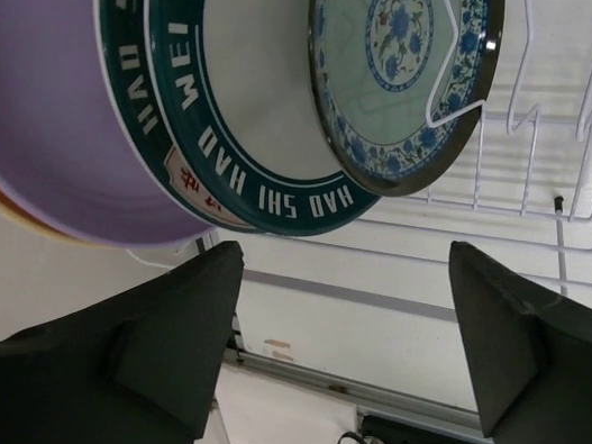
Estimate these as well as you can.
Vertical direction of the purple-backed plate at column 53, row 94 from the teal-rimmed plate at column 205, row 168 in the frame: up
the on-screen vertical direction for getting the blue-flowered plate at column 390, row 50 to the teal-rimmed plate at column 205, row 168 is down
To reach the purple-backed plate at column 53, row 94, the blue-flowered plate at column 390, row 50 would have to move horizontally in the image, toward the left.
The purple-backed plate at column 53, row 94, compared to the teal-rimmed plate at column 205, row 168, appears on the left side in the image.
